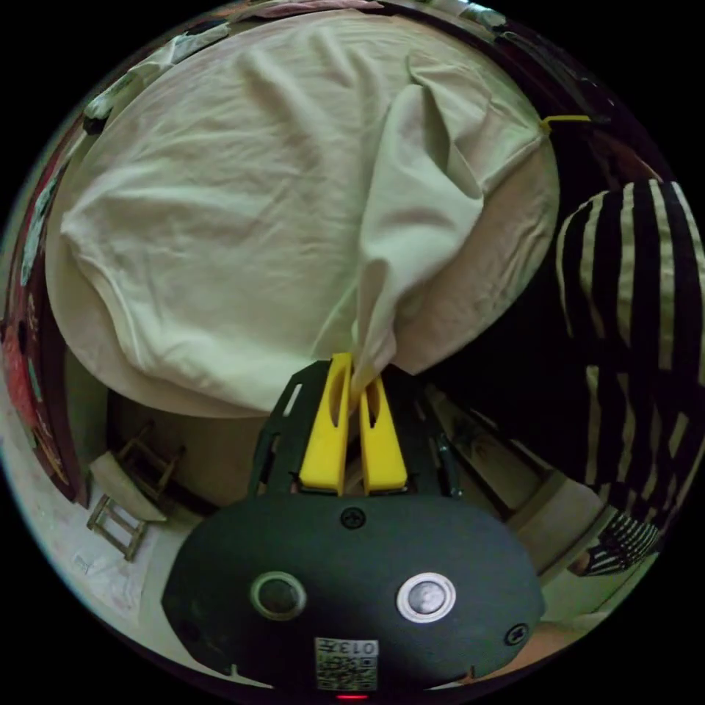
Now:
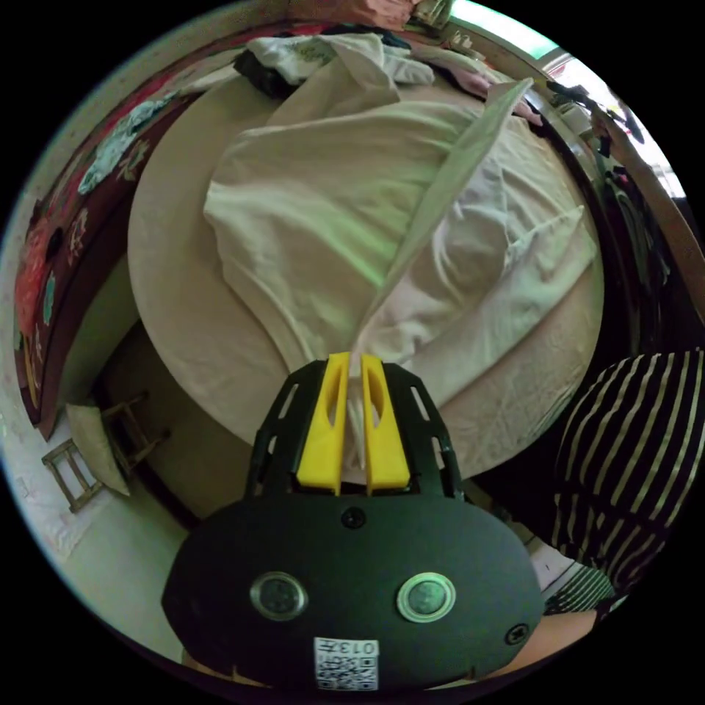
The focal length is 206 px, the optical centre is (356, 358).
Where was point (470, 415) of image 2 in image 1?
[314, 271]
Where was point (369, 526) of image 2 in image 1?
on the gripper
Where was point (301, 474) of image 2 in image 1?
on the gripper
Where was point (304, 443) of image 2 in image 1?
on the gripper
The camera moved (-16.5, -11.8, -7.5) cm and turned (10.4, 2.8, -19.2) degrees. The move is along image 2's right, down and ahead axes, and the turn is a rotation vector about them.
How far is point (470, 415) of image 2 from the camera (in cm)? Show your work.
Same point in image 1: (314, 271)
Lens distortion: too large to triangulate
Depth ~ 23.1 cm
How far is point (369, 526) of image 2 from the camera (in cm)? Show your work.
Same point in image 1: it moves with the camera, so can't triangulate
Depth ~ 4.4 cm
